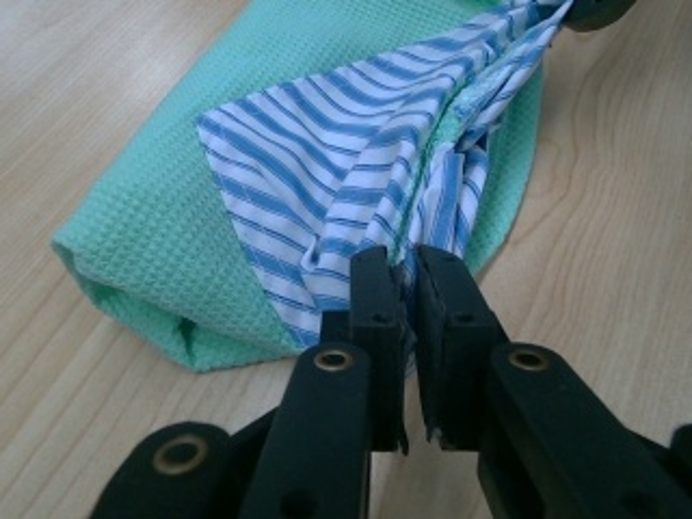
What's the depth to the spot at pixel (x=576, y=225)? In meters, please.
0.147 m

Quick one: depth of the green towel at (x=158, y=232)? In meters, please.
0.119 m

What distance is there between the spot at pixel (x=463, y=411) and the striped cloth at (x=360, y=163)? In meters, please.
0.079 m

How far away from the viewer does the striped cloth at (x=360, y=163) sit? In meters, please.
0.134 m

Give me the difference in range between the spot at pixel (x=571, y=362) and the spot at pixel (x=463, y=411), the first being farther. In meters, please.
0.051 m

Hey, which is nearer the camera, the spot at pixel (x=500, y=293) or the spot at pixel (x=386, y=314)?
the spot at pixel (x=386, y=314)

Ranking the spot at pixel (x=390, y=383) and the spot at pixel (x=647, y=429) by distance from the camera, which comes out farther?
the spot at pixel (x=647, y=429)

